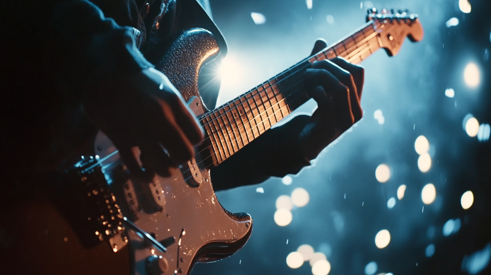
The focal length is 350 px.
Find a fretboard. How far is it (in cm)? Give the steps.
Pixel: (277, 97)
Edges: (211, 143), (379, 25)
Size in pixels = √((379 − 211)² + (143 − 25)²) = 205 px
True size ≈ 40.0 cm
Distance from the camera = focal length × true size ÷ size in pixels = 350 × 40.0 ÷ 205 = 68.3 cm
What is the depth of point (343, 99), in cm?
70.4
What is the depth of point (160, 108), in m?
0.398
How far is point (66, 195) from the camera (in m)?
0.436
